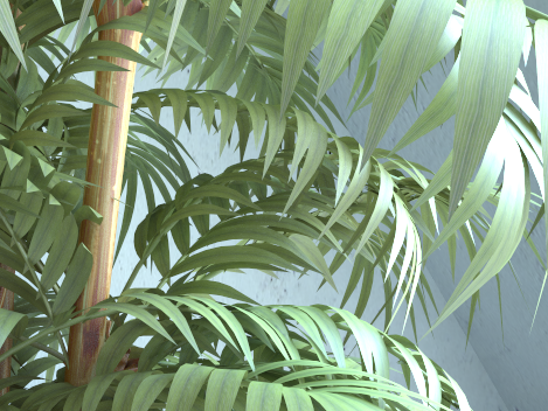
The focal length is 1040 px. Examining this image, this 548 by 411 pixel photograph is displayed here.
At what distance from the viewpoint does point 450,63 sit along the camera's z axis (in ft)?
5.68

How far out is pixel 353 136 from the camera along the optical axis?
2116 millimetres

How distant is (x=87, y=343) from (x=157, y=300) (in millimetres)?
79

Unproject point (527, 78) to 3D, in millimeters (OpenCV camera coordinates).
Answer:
(382, -194, 1618)

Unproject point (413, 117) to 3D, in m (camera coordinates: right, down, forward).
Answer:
(0.25, -0.16, 1.92)

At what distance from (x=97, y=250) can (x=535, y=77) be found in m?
1.10

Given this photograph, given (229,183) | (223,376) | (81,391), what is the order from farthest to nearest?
(229,183) → (81,391) → (223,376)

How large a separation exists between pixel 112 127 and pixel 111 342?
138 mm

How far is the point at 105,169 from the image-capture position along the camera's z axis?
2.10 feet

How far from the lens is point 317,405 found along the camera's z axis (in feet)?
2.09

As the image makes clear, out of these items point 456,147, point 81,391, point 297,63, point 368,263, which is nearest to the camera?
point 456,147

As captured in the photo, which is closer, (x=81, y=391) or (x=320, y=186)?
(x=81, y=391)

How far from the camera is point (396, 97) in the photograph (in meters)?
0.31

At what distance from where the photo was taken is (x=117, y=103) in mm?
638

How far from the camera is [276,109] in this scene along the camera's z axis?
0.70 meters

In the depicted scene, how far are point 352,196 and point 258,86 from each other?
0.27 m

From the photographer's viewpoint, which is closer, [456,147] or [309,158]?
[456,147]

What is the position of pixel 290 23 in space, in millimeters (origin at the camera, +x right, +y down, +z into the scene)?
(6, -62, 355)

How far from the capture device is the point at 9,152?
54 cm

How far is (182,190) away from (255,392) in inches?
11.5

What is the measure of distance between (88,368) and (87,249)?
3.7 inches

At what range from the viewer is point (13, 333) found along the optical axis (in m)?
0.65

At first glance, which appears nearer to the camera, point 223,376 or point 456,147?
point 456,147
